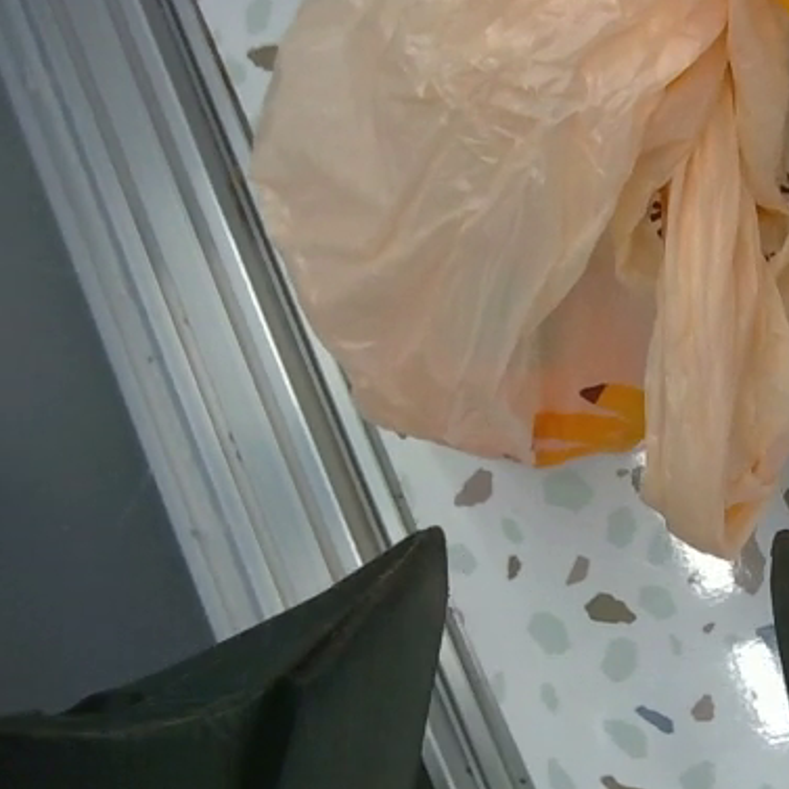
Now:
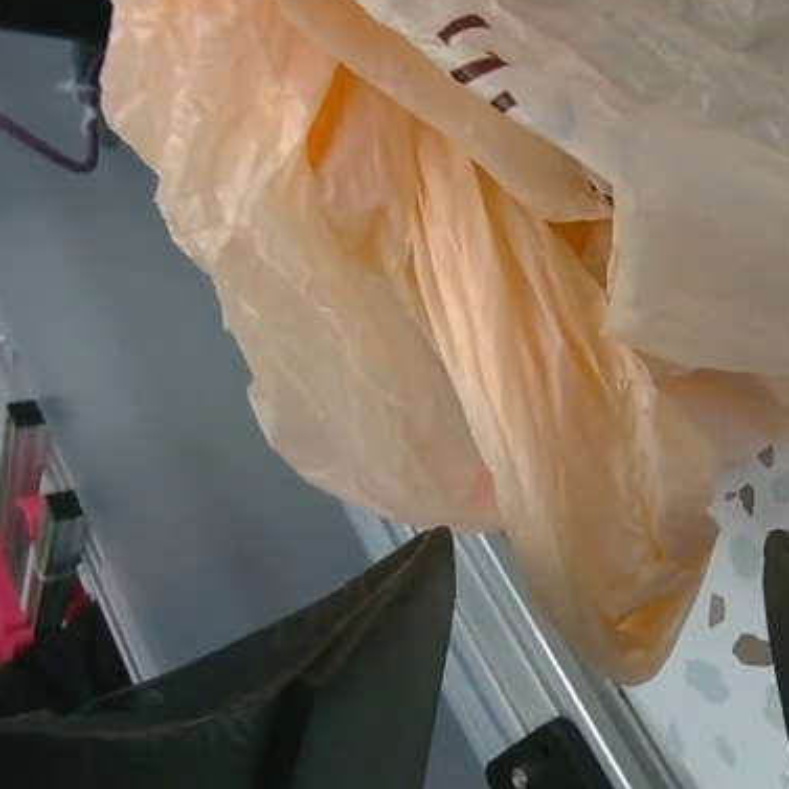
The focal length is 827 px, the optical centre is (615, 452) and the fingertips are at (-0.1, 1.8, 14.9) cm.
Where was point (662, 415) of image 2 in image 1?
out of view
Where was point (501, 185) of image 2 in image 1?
[751, 170]
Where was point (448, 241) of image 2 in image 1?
[712, 192]
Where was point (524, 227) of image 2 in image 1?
[750, 203]
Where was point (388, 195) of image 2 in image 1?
[689, 134]
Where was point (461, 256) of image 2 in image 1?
[717, 205]
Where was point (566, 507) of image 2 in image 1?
[731, 412]
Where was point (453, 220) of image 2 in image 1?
[719, 179]
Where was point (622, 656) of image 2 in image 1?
[726, 545]
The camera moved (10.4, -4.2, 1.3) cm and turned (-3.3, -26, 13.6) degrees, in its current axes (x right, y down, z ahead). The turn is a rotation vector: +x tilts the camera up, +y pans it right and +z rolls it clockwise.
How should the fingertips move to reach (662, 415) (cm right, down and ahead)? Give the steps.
Same point in image 1: out of view, so can't triangulate
Depth ~ 13.7 cm
Right of the camera = (x - centre x) * depth / focal length = (662 - 615) * 13.7 / 827 = 0.8 cm
Down from the camera = (y - centre y) * depth / focal length = (415 - 452) * 13.7 / 827 = -0.6 cm
From the fingertips = (right, down, depth) - fingertips = (0.8, -0.6, 13.7) - (-0.1, 1.8, 14.9) = (0.9, -2.4, -1.2) cm
Between the fingers? no
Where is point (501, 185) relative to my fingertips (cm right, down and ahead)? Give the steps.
Same point in image 1: (751, 170)
Lens distortion: small
Corrected for the turn = (751, 170) rotated by (3.3, 26, -13.6) degrees = (1105, -24)
Shift in x = 1105 - 501 = 604 px
Pixels from centre = 1105 - 615 = 490 px
Depth = (focal length * move right - pixels from centre * move ahead) / shift = (827 * 10.4 - 490 * 1.3) / 604 = (8600.8 - 637) / 604 = 7963.8 / 604 = 13.2 cm
Right of the camera = (x - centre x) * depth / focal length = (501 - 615) * 13.2 / 827 = -1.8 cm
Down from the camera = (y - centre y) * depth / focal length = (185 - 452) * 13.2 / 827 = -4.3 cm
From the fingertips = (right, down, depth) - fingertips = (-1.8, -4.3, 13.2) - (-0.1, 1.8, 14.9) = (-1.7, -6.1, -1.7) cm
Between the fingers? no
